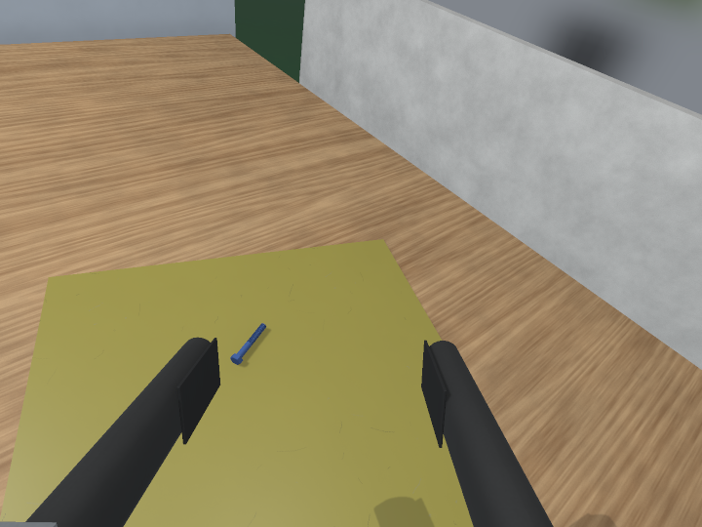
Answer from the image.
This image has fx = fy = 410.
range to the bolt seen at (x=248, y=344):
11.9 inches
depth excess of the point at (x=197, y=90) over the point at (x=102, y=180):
7.2 inches
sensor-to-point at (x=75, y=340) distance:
11.4 inches
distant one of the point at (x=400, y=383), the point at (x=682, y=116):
the point at (x=682, y=116)
